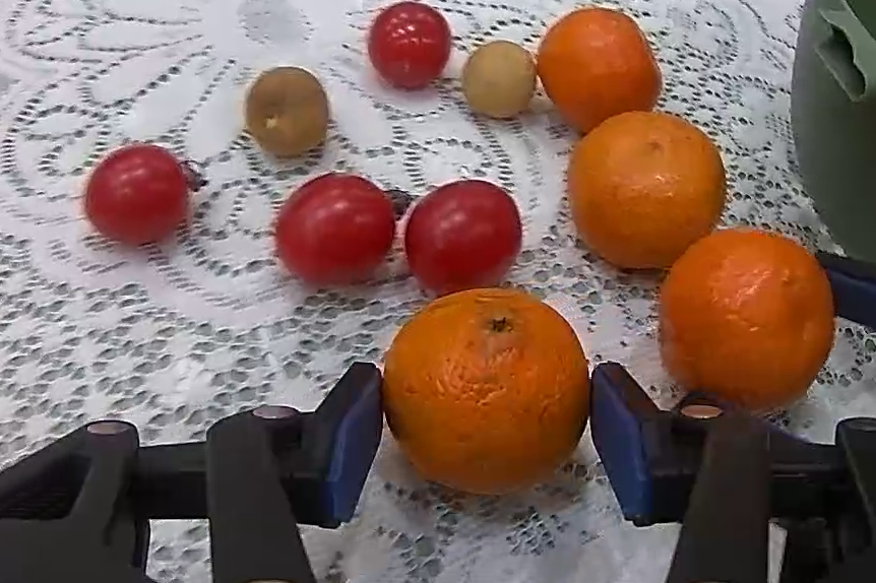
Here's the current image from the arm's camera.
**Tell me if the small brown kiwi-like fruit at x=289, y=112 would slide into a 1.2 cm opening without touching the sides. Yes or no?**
no

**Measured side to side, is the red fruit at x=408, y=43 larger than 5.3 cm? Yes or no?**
no

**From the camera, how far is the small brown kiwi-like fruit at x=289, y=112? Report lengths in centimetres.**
about 21.8 cm

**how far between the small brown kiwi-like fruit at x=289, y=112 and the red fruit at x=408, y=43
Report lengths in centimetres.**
about 5.2 cm

